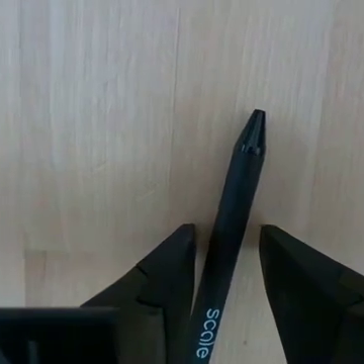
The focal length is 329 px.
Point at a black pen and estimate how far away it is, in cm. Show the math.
Location: (234, 202)
Edge pixels: (211, 233), (242, 241)
Size in pixels = √((242 - 211)² + (241 - 233)²) = 32 px
Real size ≈ 1.0 cm
Distance from the camera = focal length × real size / size in pixels = 329 × 1.0 / 32 = 10.3 cm
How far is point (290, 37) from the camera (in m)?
0.10
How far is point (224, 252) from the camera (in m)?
0.10
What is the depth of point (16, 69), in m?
0.10
